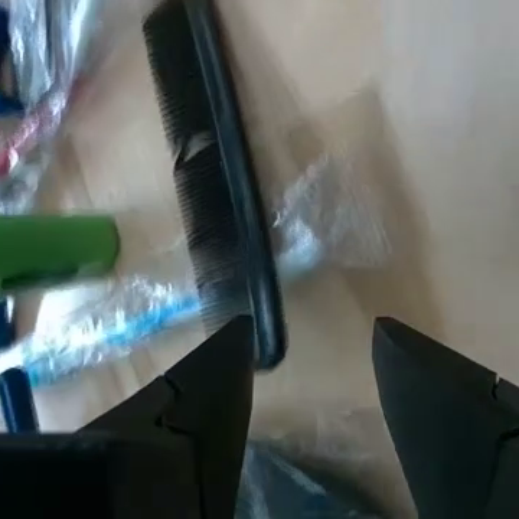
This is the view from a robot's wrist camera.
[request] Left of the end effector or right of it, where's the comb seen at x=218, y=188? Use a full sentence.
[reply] To reach the comb seen at x=218, y=188, the hand has to go left.
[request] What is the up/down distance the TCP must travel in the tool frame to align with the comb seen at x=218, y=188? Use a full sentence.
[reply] In the wrist view, the vertical jog that puts the tool tip in line with the comb seen at x=218, y=188 is 2.8 cm up.
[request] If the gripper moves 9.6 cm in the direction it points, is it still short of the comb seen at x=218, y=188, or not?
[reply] No
